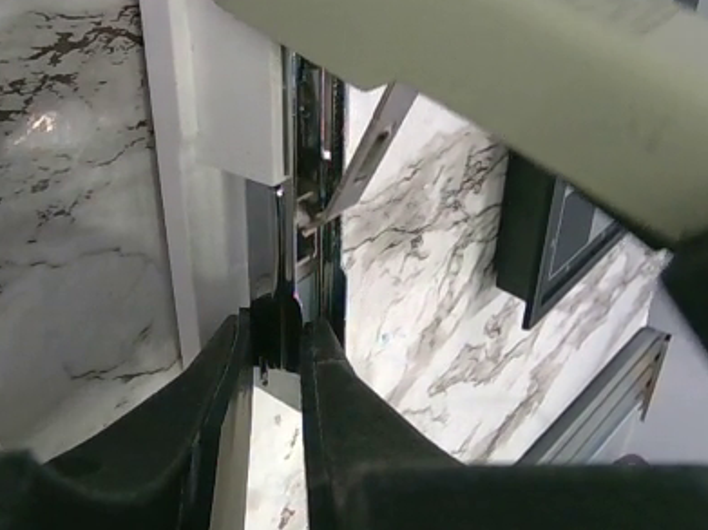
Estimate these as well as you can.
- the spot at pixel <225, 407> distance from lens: 9.7 cm
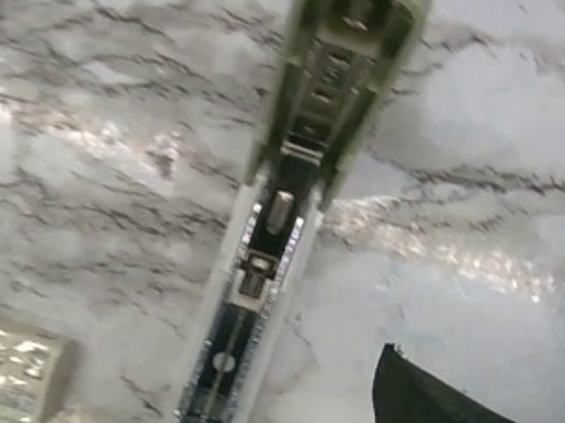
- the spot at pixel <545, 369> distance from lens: 26.7 cm
